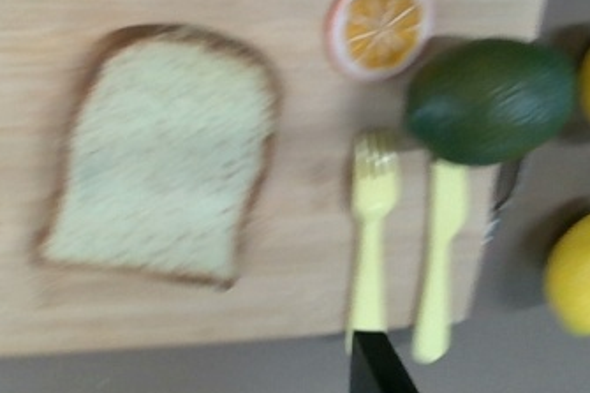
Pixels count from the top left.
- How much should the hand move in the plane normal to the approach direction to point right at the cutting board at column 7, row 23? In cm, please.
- Left: 8.1 centimetres / up: 7.6 centimetres
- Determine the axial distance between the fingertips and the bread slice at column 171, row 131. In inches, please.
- 8.1 inches
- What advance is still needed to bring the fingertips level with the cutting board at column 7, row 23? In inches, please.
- 7.0 inches
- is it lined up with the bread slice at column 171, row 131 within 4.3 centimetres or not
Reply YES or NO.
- YES
